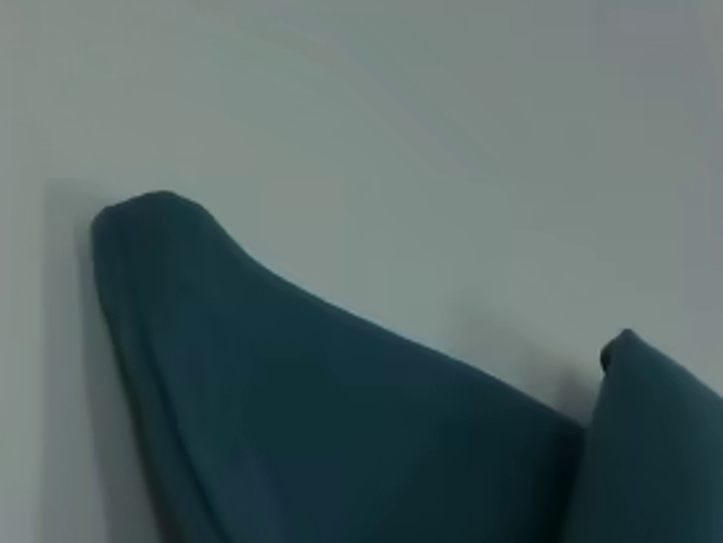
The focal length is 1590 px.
depth of the point at (314,178) relative to the shirt at (390,541), how much more
Tell me briefly.
Approximately 2.6 inches.
depth of the point at (309,1) relative to the point at (76,238), how much more
Tell me briefly.
Approximately 5.3 inches.
depth of the point at (411,155) relative to the point at (27,79), how much more
Tell me briefly.
Approximately 3.9 inches.
depth of the point at (719,233) relative to the point at (27,223), how much more
Tell me briefly.
Approximately 9.7 inches.
Can you measure the shirt at (390,541) to the point at (314,178)? Tell me briefly.
Roughly 3.8 inches.
Straight-line distance, the point at (27,79) to the point at (76,238)? Tell me briefly.
Around 1.6 inches.
how far is it the point at (411,155) to the point at (719,233)
Tell me briefly.
They're about 6.2 inches apart.
